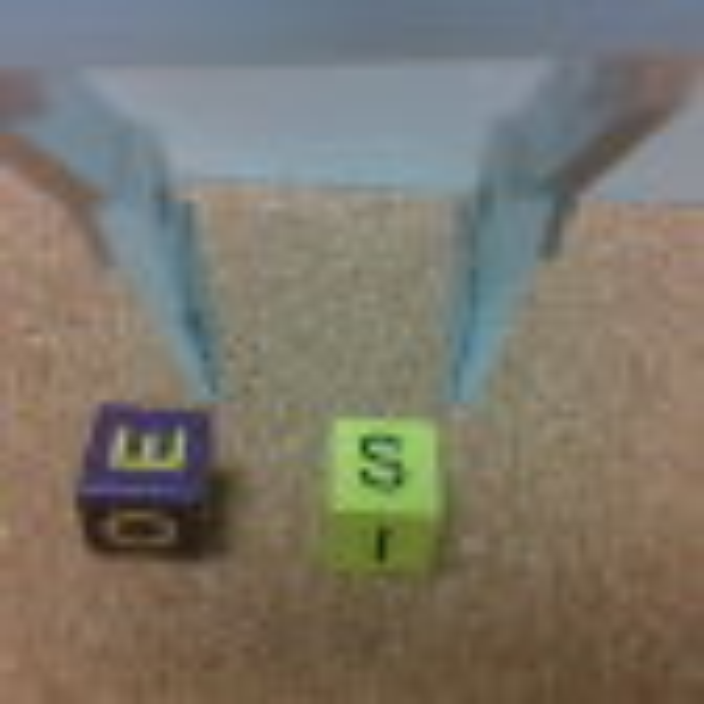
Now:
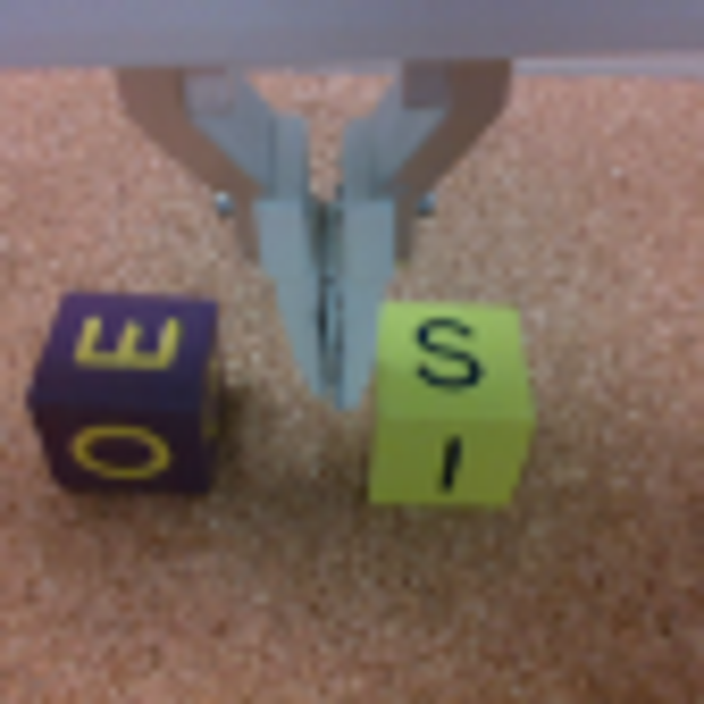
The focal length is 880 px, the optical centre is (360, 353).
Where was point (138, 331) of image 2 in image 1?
[155, 440]
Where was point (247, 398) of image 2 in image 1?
[231, 480]
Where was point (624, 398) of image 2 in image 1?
[517, 485]
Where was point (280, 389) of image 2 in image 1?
[257, 473]
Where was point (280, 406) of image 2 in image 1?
[257, 487]
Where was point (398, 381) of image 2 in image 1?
[345, 484]
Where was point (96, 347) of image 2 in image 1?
[125, 454]
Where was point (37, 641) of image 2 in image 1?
[78, 670]
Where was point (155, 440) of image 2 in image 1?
[165, 521]
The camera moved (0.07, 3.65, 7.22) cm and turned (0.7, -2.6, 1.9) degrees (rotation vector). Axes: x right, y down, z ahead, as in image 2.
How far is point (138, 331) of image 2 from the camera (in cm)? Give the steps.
Same point in image 1: (155, 440)
Lens distortion: small
Corrected for the turn = (155, 440) rotated by (-0.7, 2.6, -1.9) degrees = (200, 456)
Shift in y = 456 - 331 = 125 px
Pixels from centre = 456 - 353 = 103 px
Depth = (focal length * move down - pixels from centre * move ahead) / shift = (880 * 3.65 - 103 * 7.22) / 125 = (3212 - 743.66) / 125 = 2468.34 / 125 = 19.7 cm
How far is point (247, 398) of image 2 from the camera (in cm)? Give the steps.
Same point in image 1: (231, 480)
Lens distortion: small
Corrected for the turn = (231, 480) rotated by (-0.7, 2.6, -1.9) degrees = (276, 494)
Shift in y = 494 - 398 = 96 px
Pixels from centre = 494 - 353 = 141 px
Depth = (focal length * move down - pixels from centre * move ahead) / shift = (880 * 3.65 - 141 * 7.22) / 96 = (3212 - 1018.02) / 96 = 2193.98 / 96 = 22.9 cm
